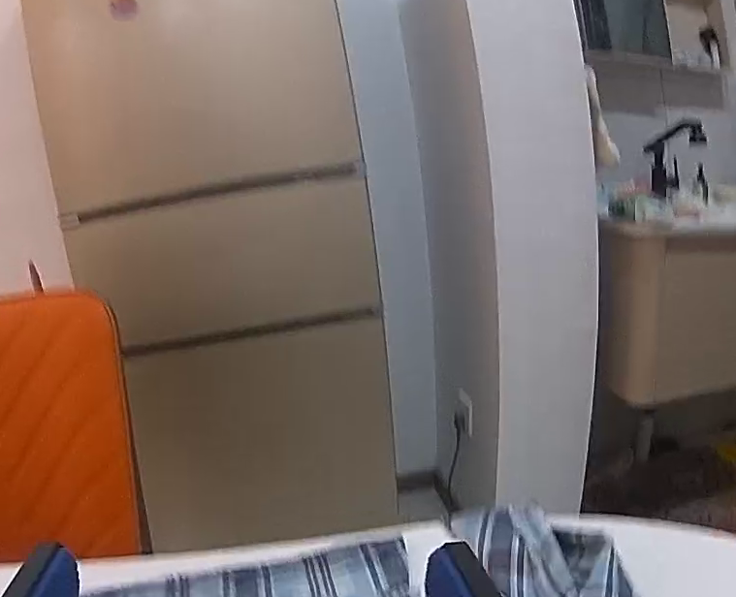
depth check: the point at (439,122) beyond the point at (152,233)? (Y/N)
Y
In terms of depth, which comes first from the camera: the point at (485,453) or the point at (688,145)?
the point at (485,453)
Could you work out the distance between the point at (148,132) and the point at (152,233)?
approximately 17cm
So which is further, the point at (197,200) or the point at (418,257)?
the point at (418,257)
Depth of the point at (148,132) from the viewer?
approximately 88cm
